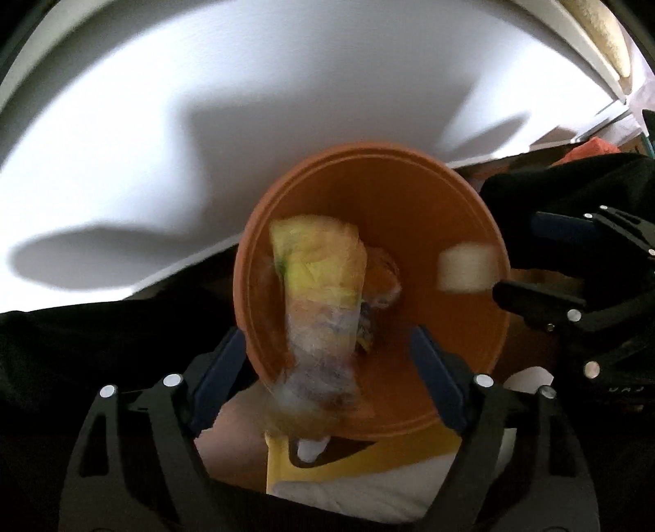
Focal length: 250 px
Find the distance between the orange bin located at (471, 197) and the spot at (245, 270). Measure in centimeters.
19.3 centimeters or so.
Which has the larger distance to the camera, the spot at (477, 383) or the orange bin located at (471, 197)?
The orange bin located at (471, 197).
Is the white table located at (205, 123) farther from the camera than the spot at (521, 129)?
nope
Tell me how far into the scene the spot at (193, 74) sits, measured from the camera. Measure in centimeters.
About 7.6 centimeters from the camera.
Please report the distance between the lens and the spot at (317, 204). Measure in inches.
The camera is 9.0 inches from the spot at (317, 204).
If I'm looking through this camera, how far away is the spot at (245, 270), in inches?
Maybe 6.4 inches.
